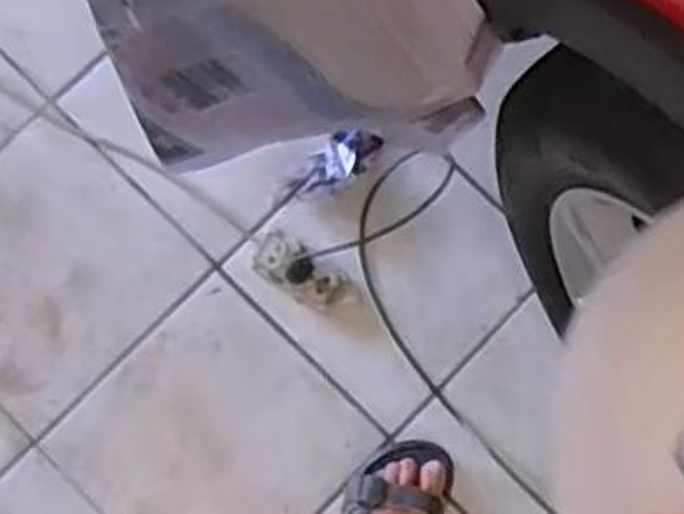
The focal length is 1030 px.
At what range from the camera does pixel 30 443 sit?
1.24 metres

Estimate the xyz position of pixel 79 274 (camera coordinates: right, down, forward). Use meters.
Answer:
(-0.324, 0.022, 1.286)

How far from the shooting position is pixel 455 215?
1259mm

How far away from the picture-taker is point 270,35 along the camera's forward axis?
77.6cm

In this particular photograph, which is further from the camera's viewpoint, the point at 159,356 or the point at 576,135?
the point at 159,356

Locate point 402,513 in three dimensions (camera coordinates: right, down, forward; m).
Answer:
(0.070, 0.293, 1.179)

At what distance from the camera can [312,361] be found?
49.29 inches

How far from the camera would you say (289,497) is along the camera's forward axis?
123.3 centimetres

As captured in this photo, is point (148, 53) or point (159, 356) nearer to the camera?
point (148, 53)

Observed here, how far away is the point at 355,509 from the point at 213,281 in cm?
32.6

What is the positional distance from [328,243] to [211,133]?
1.221ft

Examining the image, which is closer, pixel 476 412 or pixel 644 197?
pixel 644 197

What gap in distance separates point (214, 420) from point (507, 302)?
0.38 m

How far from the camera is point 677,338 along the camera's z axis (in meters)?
0.51

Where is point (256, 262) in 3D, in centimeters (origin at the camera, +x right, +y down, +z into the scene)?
(-10.3, 0.6, 125.9)

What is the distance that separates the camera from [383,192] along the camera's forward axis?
1274 mm

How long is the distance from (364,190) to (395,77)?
45.8cm

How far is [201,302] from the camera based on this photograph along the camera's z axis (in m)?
1.27

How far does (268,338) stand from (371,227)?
0.18 m

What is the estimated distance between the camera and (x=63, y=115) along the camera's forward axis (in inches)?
51.68

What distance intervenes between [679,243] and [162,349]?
0.85 metres
